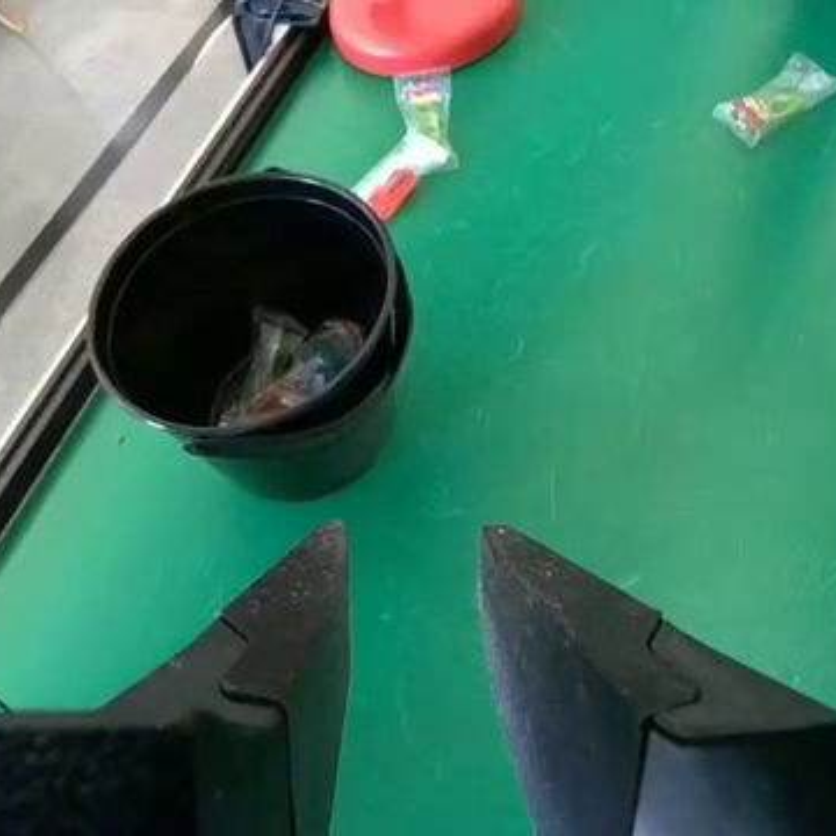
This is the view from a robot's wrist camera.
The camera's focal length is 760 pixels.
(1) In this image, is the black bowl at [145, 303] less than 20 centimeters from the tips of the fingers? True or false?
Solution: False
